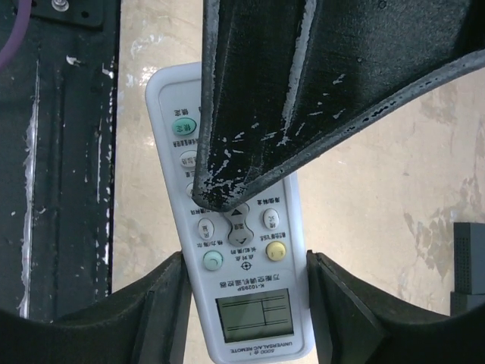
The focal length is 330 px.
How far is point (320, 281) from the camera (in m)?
0.096
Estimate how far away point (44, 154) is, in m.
0.281
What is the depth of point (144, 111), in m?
0.322
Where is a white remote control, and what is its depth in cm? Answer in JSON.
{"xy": [243, 246], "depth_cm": 12.5}
